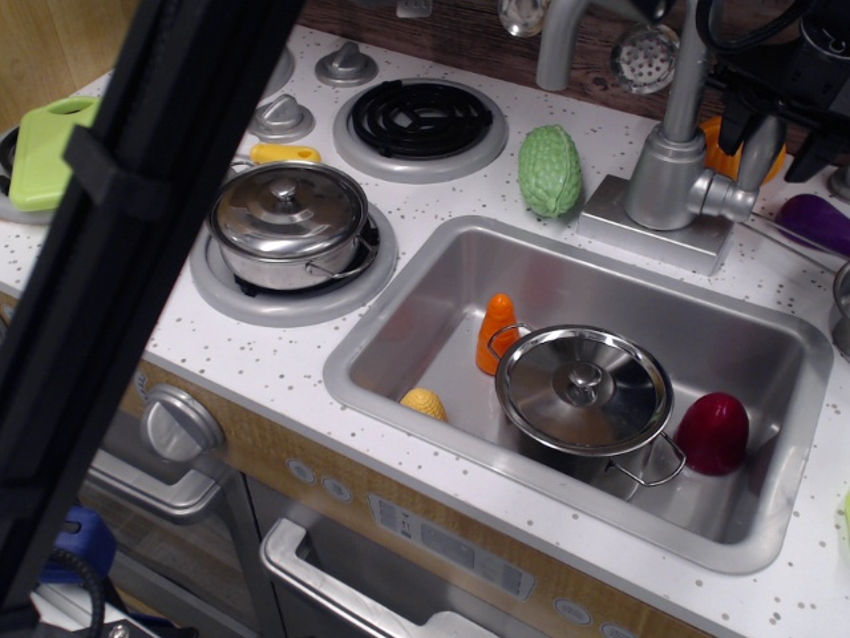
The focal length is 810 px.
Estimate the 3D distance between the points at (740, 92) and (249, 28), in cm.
37.2
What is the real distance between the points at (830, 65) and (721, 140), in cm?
8.7
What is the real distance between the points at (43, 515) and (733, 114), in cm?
41.5
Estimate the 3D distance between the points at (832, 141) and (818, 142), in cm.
0.7
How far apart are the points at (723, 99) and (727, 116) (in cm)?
1.3
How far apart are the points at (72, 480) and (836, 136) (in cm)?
41.9
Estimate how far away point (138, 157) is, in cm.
15.1
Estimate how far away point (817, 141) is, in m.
0.446
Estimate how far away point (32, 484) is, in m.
0.176
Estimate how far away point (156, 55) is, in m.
0.151
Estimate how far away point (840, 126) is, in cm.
43.9
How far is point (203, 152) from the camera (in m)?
0.159
